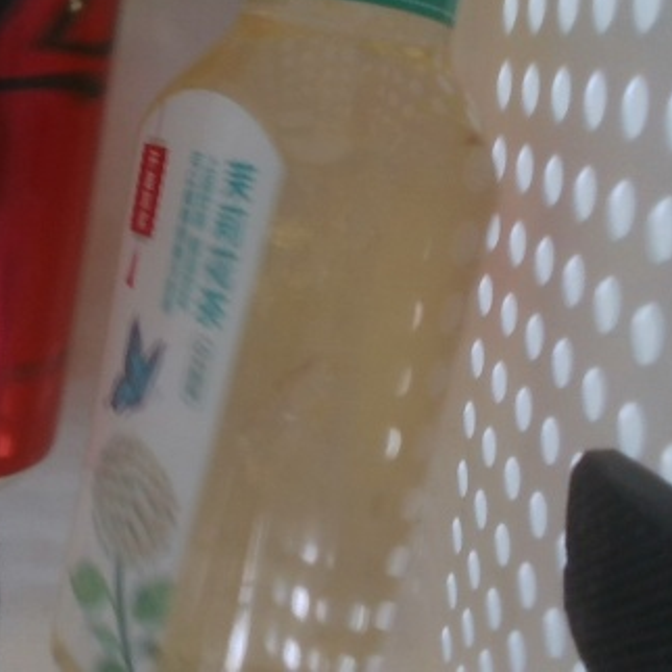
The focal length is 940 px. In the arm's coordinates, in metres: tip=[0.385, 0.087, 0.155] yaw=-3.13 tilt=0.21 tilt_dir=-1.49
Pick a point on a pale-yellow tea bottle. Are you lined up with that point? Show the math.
Pale-yellow tea bottle: at (278, 318)
Going straight down, the gripper lands at: (290, 404)
Offset right in the image ≈ -0.002 m
Offset up in the image ≈ 0.016 m
Image right, in the arm's axes = (cos(yaw), sin(yaw)) = (cos(-3.13), sin(-3.13)) = (-1.000, -0.012)
Image up, in the arm's axes = (-sin(yaw), cos(yaw)) = (0.012, -1.000)
Move = offset right * image right + offset up * image up = -0.002 * (-1.000, -0.012) + 0.016 * (0.012, -1.000) = (0.002, -0.016) m
Goal = tip + move = (0.385, 0.087) + (0.002, -0.016) = (0.387, 0.071) m
Length of the move = sqrt(0.002^2 + (-0.016)^2) = 0.016 m
Lined up (within 0.02 m)? 0.016 < 0.02, so yes
